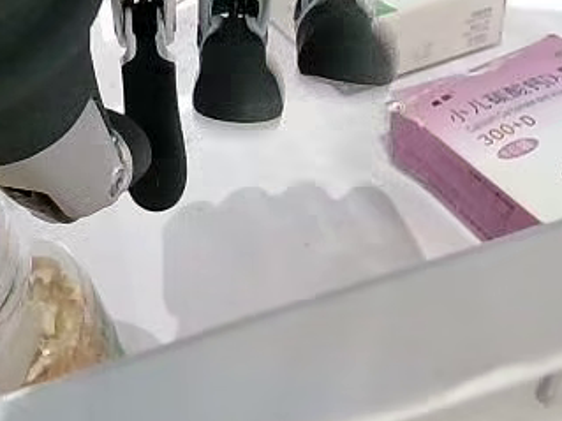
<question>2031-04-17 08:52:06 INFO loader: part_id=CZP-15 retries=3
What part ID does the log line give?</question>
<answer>CZP-15</answer>
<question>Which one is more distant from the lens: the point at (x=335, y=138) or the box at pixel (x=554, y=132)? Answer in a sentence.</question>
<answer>Comparing the point at (x=335, y=138) with the box at pixel (x=554, y=132), the object at greater depth is the point at (x=335, y=138).</answer>
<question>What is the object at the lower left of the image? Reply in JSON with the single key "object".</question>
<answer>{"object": "clear container holding pale yellowish pieces"}</answer>
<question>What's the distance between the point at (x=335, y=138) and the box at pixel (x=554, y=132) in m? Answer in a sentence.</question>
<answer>The 3D distance between the point at (x=335, y=138) and the box at pixel (x=554, y=132) comes to 0.084 metres.</answer>
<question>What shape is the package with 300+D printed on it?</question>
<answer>A rectangular box</answer>
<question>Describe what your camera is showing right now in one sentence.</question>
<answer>Black robotic fingertips hang over a white surface, with a pink and white box and part of another box on the right, a clear container of pale yellowish pieces at the lower left, and a pale edge across the bottom.</answer>
